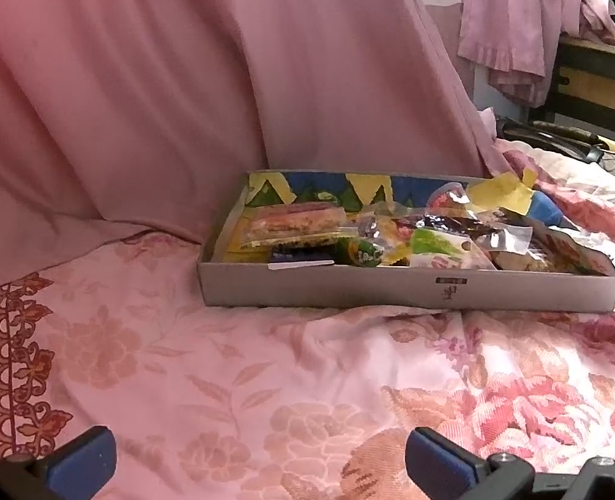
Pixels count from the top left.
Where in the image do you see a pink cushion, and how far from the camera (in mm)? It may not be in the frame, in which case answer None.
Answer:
None
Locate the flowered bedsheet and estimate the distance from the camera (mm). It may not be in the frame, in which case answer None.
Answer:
(233,385), 254 millimetres
